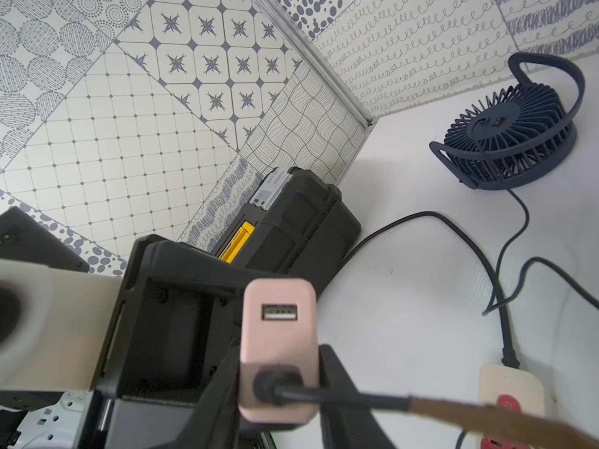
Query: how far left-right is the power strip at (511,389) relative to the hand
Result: Should be 0.210 m to the right.
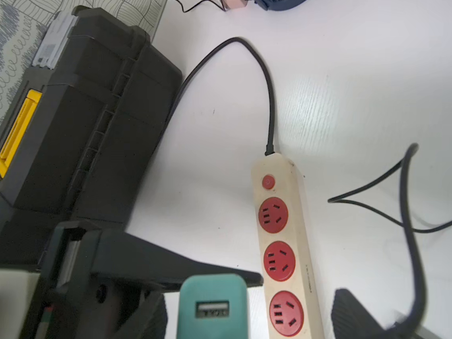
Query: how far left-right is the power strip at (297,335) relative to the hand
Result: Should be 0.046 m to the right.
